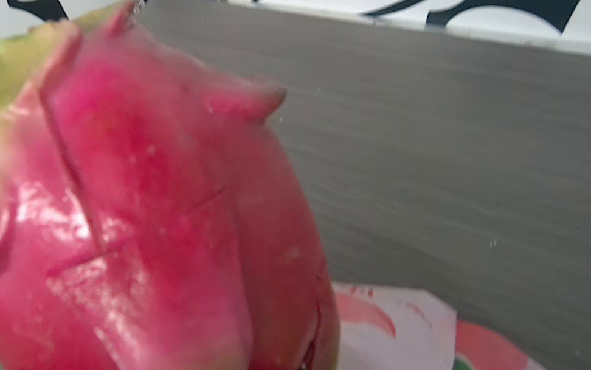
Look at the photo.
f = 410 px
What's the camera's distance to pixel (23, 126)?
53 mm or so.
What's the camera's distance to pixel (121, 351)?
59 mm or so.
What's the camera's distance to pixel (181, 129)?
65 mm or so.
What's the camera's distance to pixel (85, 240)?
55 mm or so.
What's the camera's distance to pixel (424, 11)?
534 mm or so.
